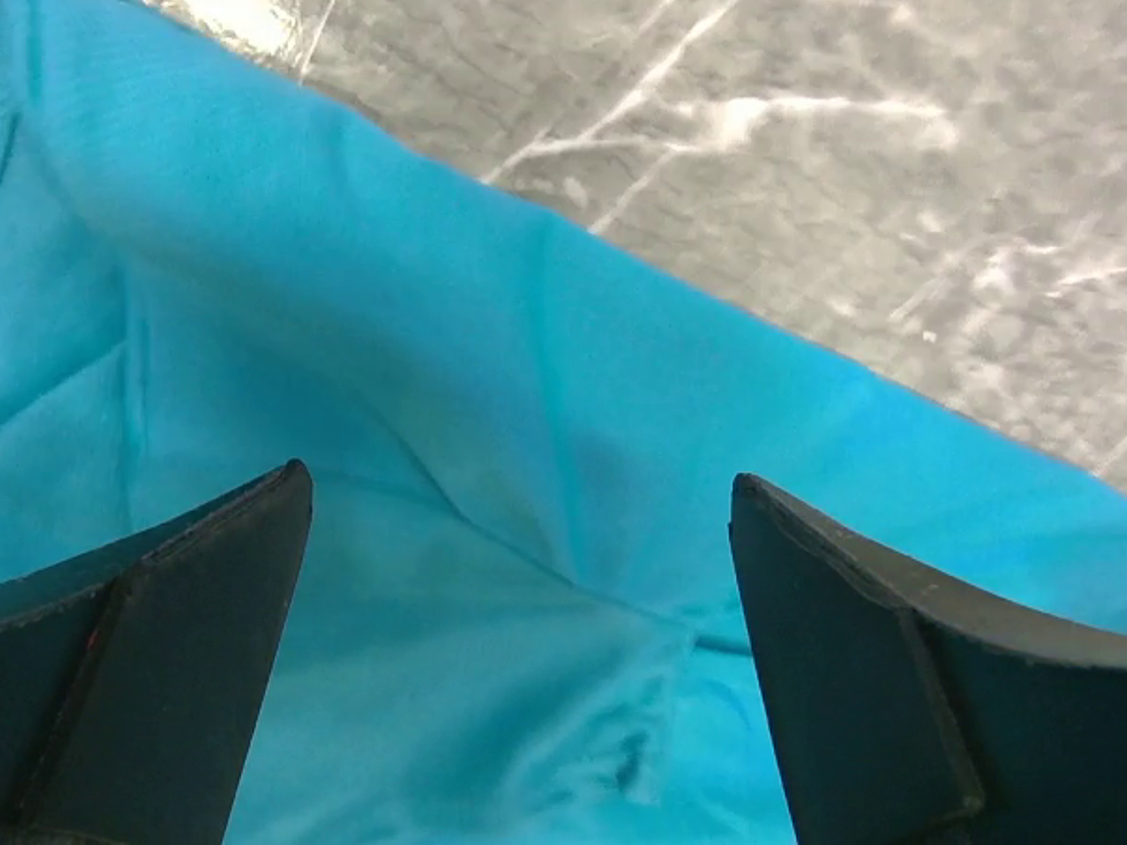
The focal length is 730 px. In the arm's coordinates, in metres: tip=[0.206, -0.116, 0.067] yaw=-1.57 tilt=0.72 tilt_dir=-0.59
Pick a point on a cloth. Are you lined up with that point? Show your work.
Cloth: at (421, 361)
Where the gripper would land, going straight down: (444, 419)
Error right in the picture ≈ -0.006 m
Error up in the picture ≈ 0.016 m
Picture right, in the arm's axes = (cos(yaw), sin(yaw)) = (cos(-1.57), sin(-1.57)) = (0.001, -1.000)
Picture up, in the arm's axes = (-sin(yaw), cos(yaw)) = (1.000, 0.001)
Move = error right × picture right + error up × picture up = -0.006 × (0.001, -1.000) + 0.016 × (1.000, 0.001) = (0.016, 0.006) m
New position = tip + move = (0.206, -0.116) + (0.016, 0.006) = (0.222, -0.110) m
Length of the move = √(0.016² + 0.006²) = 0.017 m
Lined up (within 0.02 m)? 0.017 < 0.02, so yes
